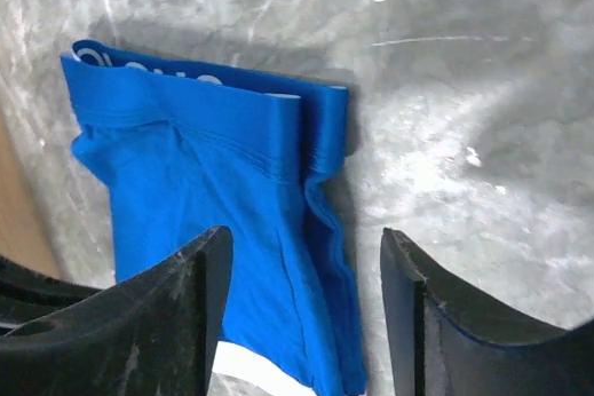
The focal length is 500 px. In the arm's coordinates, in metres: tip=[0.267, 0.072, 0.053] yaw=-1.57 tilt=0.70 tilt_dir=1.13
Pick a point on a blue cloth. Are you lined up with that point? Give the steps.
Blue cloth: at (211, 152)
Where the gripper would land if lowered straight down: (385, 174)
Error right in the image ≈ -0.074 m
Error up in the image ≈ -0.010 m (measured parallel to the ground, though from here the point appears above the landing spot)
Image right, in the arm's axes = (cos(yaw), sin(yaw)) = (cos(-1.57), sin(-1.57)) = (0.001, -1.000)
Image up, in the arm's axes = (-sin(yaw), cos(yaw)) = (1.000, 0.001)
Move = error right · image right + error up · image up = -0.074 · (0.001, -1.000) + (-0.010) · (1.000, 0.001) = (-0.010, 0.074) m
Target = tip + move = (0.267, 0.072) + (-0.010, 0.074) = (0.257, 0.146) m
Length of the move = √((-0.010)² + 0.074²) = 0.075 m
Lined up (within 0.02 m)? 0.075 ≥ 0.02, so no
